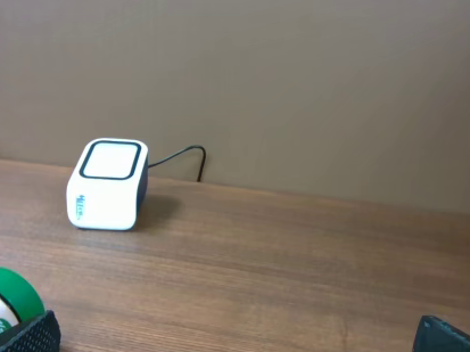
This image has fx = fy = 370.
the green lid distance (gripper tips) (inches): 11
